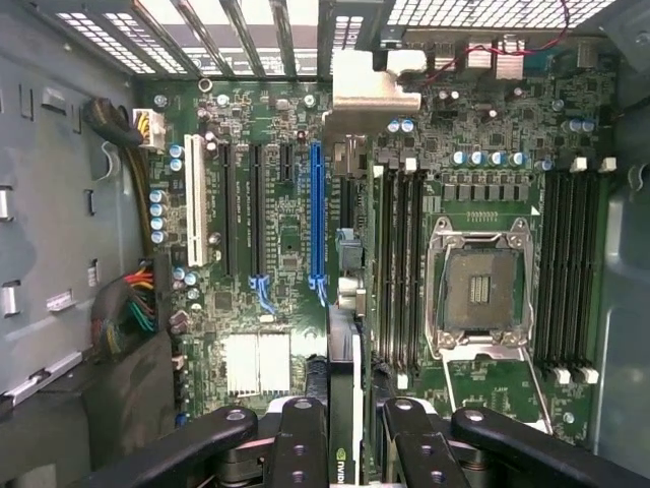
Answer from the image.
- the green motherboard at 283,255 camera depth (millimeters): 279
- true distance the thin dark gpu card at 345,403 to the surface at 43,304 (millimeters): 146
- the green motherboard at 283,255–the surface at 341,87 distance (millimeters): 181
- greater camera distance (the surface at 355,422, the surface at 34,89): surface at 34,89
- depth at the thin dark gpu card at 345,403 (millimeters): 126
- the surface at 341,87 camera distance (millimeters): 108
- spatial distance the surface at 355,422 to the surface at 34,89 (millimeters): 191
